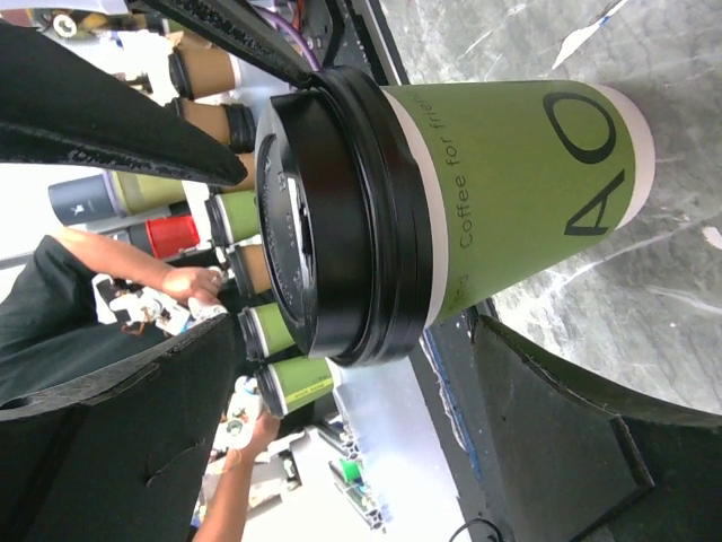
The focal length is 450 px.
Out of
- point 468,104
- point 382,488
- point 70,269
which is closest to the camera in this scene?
point 468,104

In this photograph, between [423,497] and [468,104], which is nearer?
[468,104]

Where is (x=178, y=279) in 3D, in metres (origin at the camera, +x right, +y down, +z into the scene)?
(-0.374, 0.021, 0.869)

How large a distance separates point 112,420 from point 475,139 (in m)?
0.10

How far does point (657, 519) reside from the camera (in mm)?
59

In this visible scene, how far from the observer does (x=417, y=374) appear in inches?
15.64

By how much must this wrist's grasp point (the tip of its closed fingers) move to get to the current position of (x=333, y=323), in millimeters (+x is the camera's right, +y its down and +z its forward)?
(-3, -5, -40)

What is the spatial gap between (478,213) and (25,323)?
990 mm

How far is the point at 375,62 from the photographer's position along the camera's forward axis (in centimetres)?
32.1

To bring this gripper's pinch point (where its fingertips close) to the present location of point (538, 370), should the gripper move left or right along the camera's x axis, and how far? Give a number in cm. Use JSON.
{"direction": "right", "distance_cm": 4.2}

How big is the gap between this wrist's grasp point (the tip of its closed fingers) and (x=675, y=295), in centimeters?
11.8

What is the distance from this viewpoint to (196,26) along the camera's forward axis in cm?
9.1

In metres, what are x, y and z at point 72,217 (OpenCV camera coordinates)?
(-1.414, -0.244, 2.096)

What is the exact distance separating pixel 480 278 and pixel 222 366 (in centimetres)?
8.3

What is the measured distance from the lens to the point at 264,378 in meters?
0.67

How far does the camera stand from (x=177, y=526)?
0.351ft

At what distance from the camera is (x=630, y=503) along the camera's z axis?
0.06 meters

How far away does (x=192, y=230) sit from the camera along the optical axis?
7.173 ft

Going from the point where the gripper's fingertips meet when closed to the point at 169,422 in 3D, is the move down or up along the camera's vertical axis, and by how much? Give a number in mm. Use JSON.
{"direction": "down", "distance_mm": 17}

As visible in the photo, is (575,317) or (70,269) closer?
(575,317)

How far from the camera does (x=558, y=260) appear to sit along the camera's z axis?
5.89 inches

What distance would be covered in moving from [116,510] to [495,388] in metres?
0.09

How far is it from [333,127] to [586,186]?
0.265ft

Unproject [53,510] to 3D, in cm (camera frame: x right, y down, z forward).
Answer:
(-4.8, 3.7, 6.7)

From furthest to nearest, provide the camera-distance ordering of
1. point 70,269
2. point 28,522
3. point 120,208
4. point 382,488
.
point 120,208, point 70,269, point 382,488, point 28,522

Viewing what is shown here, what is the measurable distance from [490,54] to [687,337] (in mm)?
150

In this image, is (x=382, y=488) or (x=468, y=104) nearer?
(x=468, y=104)
